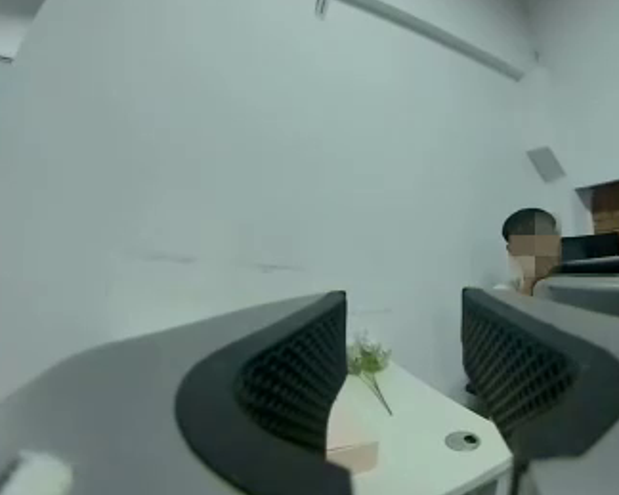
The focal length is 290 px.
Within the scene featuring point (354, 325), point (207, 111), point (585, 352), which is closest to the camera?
point (585, 352)

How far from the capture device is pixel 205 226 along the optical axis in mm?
874

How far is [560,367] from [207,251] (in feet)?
2.92

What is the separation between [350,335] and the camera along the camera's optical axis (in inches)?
38.41

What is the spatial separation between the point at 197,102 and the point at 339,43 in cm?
58.0

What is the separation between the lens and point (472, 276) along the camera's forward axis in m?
1.10

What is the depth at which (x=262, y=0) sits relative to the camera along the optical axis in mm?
869

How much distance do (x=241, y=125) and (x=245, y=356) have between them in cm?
91.6

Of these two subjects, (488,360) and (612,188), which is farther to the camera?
(612,188)

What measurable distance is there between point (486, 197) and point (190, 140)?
3.910 feet

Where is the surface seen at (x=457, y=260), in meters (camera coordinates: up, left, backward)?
(-0.080, -0.578, -1.082)

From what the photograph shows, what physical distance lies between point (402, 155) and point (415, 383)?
770mm

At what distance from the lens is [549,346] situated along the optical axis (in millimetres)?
66

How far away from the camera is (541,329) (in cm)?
7.3

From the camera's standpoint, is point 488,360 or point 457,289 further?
point 457,289

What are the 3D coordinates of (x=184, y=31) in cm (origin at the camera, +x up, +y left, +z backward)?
(67.0, 47.8, -81.7)

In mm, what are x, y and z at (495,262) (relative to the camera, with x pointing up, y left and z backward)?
(-114, -803, -1134)

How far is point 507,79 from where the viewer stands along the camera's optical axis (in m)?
1.19

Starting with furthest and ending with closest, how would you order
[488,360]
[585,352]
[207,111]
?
[207,111]
[488,360]
[585,352]

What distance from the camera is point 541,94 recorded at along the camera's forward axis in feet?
3.69

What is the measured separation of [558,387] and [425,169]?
1.10 meters

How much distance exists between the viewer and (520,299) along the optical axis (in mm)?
93

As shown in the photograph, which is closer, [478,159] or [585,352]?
[585,352]
